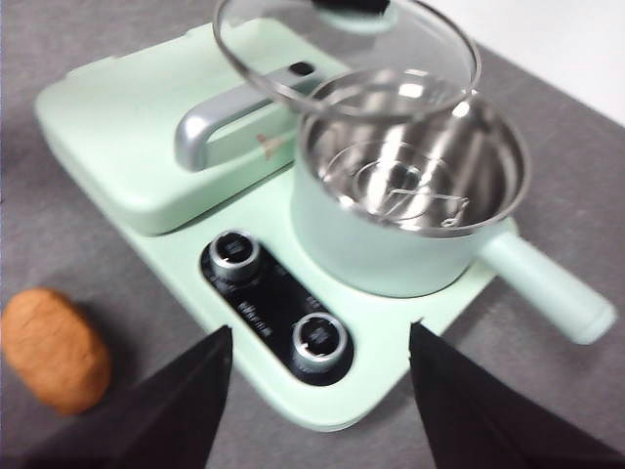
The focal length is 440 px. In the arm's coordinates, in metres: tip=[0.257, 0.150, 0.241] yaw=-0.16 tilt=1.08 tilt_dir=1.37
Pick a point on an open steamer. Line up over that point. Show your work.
Open steamer: at (410, 195)
Where the gripper would land: below the picture
Gap right in the picture ≈ 0.084 m
Gap up in the picture ≈ 0.197 m
Picture right, in the arm's axes = (cos(yaw), sin(yaw)) = (cos(-0.16), sin(-0.16)) = (0.987, -0.159)
Picture up, in the arm's axes = (-sin(yaw), cos(yaw)) = (0.159, 0.987)
Move = gap right × picture right + gap up × picture up = 0.084 × (0.987, -0.159) + 0.197 × (0.159, 0.987) = (0.114, 0.181) m
Target = tip + move = (0.257, 0.150) + (0.114, 0.181) = (0.371, 0.331) m
Distance to move = √(0.114² + 0.181²) = 0.214 m
Lined up already (within 0.02 m)? 0.214 ≥ 0.02, so no
